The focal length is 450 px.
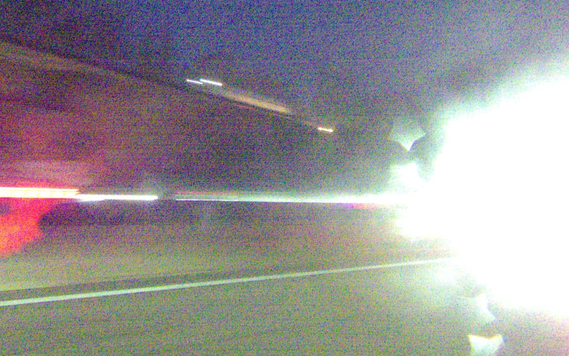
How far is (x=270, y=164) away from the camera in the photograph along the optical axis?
34.4m

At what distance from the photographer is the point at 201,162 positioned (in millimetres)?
30842

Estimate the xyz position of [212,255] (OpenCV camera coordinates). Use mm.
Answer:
(-1425, 1473, 8783)

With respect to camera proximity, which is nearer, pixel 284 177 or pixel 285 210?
pixel 285 210

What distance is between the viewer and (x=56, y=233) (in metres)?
7.04

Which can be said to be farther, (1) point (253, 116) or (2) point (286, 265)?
(1) point (253, 116)

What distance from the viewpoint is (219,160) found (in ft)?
104

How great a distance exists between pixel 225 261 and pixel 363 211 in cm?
573

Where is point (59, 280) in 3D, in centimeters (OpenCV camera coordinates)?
(-360, 158, 689)

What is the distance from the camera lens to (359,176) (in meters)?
39.5

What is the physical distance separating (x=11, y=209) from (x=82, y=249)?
197 cm

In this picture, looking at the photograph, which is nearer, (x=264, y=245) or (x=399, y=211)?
(x=264, y=245)

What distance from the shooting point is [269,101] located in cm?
5104

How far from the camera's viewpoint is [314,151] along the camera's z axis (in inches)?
1553

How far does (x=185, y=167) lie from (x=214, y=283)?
2282cm

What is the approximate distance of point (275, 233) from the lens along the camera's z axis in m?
9.94

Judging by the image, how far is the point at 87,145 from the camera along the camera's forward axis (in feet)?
78.8

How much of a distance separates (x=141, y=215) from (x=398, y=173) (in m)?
38.4

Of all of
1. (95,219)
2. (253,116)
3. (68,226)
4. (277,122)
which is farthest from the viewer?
(277,122)

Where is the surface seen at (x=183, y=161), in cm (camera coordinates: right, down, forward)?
(-684, -107, 3014)

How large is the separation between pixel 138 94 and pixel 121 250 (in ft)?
69.3

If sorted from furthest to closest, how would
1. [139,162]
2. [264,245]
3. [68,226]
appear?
[139,162], [264,245], [68,226]

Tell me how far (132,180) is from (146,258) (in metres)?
19.4
